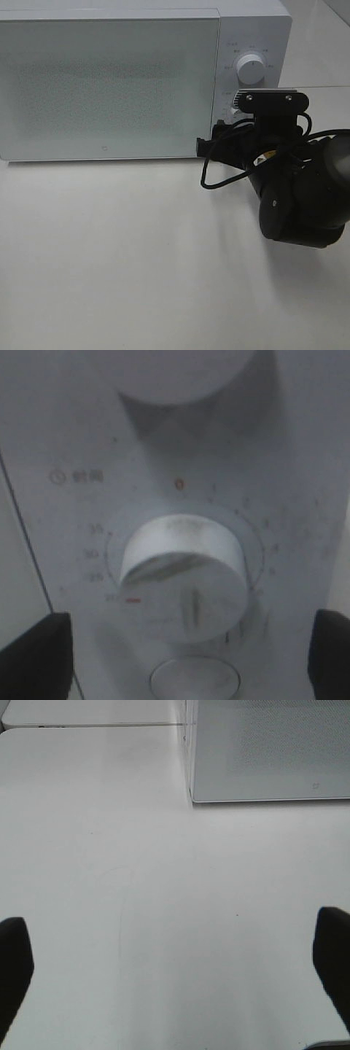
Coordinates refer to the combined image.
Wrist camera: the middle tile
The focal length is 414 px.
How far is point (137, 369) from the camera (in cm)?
8.0
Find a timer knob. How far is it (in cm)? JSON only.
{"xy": [181, 578], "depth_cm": 11.1}
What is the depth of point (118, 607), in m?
0.140
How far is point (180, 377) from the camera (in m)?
0.081
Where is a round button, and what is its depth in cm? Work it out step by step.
Pixel: (196, 682)
Edge pixels: (150, 683), (239, 683)
Apparent size = 239 - 150 = 89 px
Real size ≈ 3.5 cm
Depth = focal length · real size / apparent size = 414 · 3.5 / 89 = 16.3 cm
